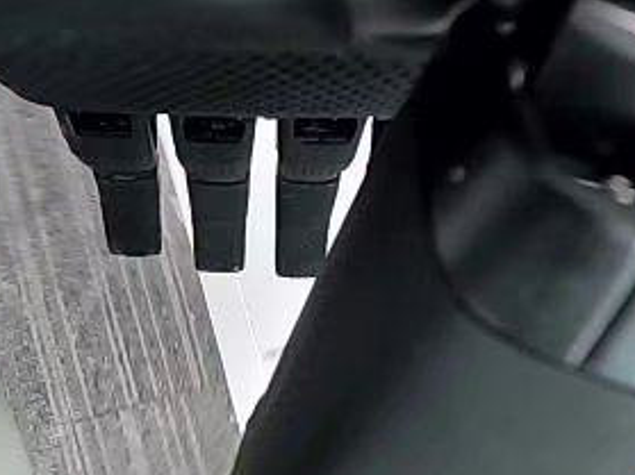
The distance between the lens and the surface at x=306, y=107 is 8 cm.
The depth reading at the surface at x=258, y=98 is 8 cm.
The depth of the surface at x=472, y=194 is 5 cm.
